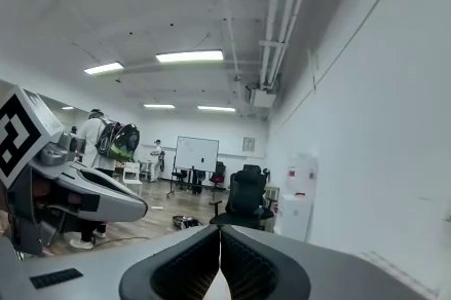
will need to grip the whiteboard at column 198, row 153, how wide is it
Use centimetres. Approximately 79 centimetres.
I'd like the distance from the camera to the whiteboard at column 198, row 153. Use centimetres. Roughly 404 centimetres.
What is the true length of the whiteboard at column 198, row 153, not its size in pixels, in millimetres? About 1112 millimetres.
